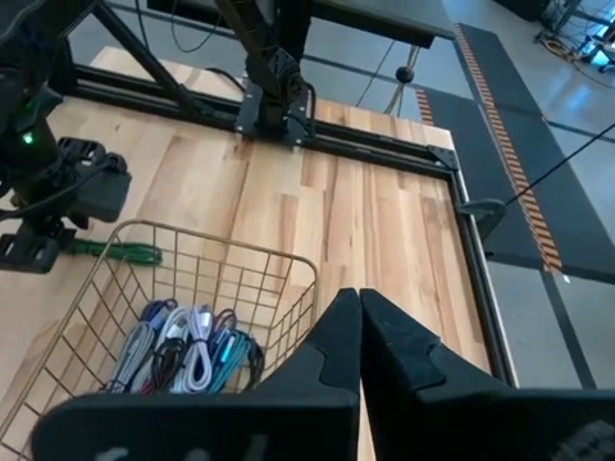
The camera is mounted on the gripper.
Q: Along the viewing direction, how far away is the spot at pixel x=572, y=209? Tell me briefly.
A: Close to 2.405 m.
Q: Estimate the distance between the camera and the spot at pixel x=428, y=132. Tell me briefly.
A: 0.925 m from the camera.
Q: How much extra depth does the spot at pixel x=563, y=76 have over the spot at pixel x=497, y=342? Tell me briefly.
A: About 3.166 m further away.
